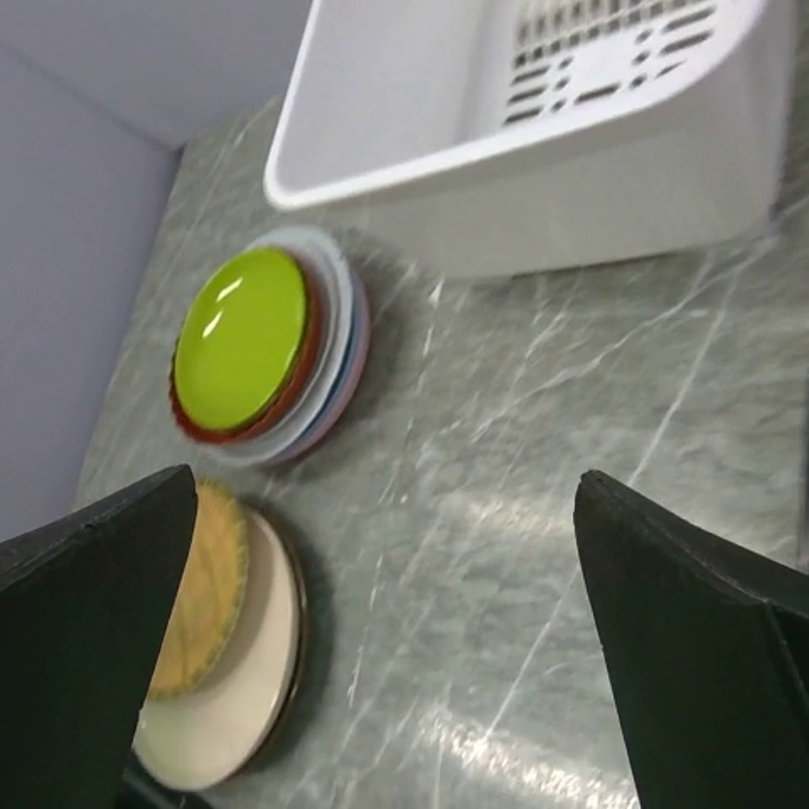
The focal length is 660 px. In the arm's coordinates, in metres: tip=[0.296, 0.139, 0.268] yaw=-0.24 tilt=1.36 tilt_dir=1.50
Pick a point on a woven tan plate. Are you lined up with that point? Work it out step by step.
Woven tan plate: pixel (201, 624)
Spot straight below the gripper: (722, 602)
Error right in the picture ≈ -0.369 m
Error up in the picture ≈ 0.009 m (measured in the arm's xy plane; from this camera angle, the point appears below the landing spot)
Picture right, in the arm's axes = (cos(yaw), sin(yaw)) = (cos(-0.24), sin(-0.24)) = (0.971, -0.238)
Picture up, in the arm's axes = (-sin(yaw), cos(yaw)) = (0.238, 0.971)
Move = error right × picture right + error up × picture up = -0.369 × (0.971, -0.238) + 0.009 × (0.238, 0.971) = (-0.356, 0.097) m
Goal = tip + move = (0.296, 0.139) + (-0.356, 0.097) = (-0.060, 0.236) m
Distance to move = √((-0.356)² + 0.097²) = 0.369 m
Lined up (within 0.02 m)? 0.369 ≥ 0.02, so no
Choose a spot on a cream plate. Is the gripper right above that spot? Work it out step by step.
Cream plate: pixel (198, 737)
Spot straight below the gripper: (722, 602)
Error right in the picture ≈ -0.378 m
Error up in the picture ≈ -0.072 m
Picture right, in the arm's axes = (cos(yaw), sin(yaw)) = (cos(-0.24), sin(-0.24)) = (0.971, -0.238)
Picture up, in the arm's axes = (-sin(yaw), cos(yaw)) = (0.238, 0.971)
Move = error right × picture right + error up × picture up = -0.378 × (0.971, -0.238) + (-0.072) × (0.238, 0.971) = (-0.384, 0.020) m
Goal = tip + move = (0.296, 0.139) + (-0.384, 0.020) = (-0.088, 0.159) m
Distance to move = √((-0.384)² + 0.020²) = 0.385 m
Lined up (within 0.02 m)? 0.385 ≥ 0.02, so no
